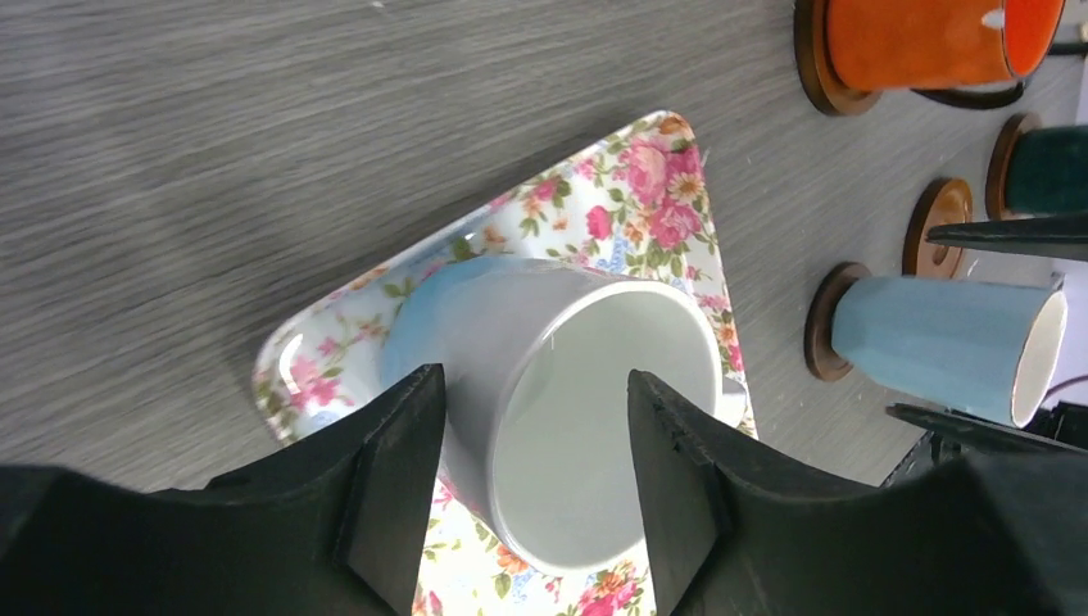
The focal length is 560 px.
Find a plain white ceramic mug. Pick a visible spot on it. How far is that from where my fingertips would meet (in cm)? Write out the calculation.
Where the fingertips would meet: at (535, 378), depth ≈ 14.9 cm
Plain white ceramic mug: at (538, 330), depth ≈ 13.4 cm
Ahead = object depth − fingertip depth = 13.4 − 14.9 = -1.5 cm
Right of the fingertips ≈ 0.1 cm
Down from the fingertips ≈ -1.3 cm
Straight-line distance = √(ahead² + right² + down²) = √((-1.5)² + 0.1² + (-1.3)²) = 2.0 cm
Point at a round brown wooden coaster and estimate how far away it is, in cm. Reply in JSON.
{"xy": [829, 366], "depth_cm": 40.8}
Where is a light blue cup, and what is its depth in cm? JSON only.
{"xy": [953, 340], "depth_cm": 32.3}
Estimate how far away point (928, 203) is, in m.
0.450
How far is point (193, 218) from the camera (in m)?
0.164
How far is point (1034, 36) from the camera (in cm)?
28.7
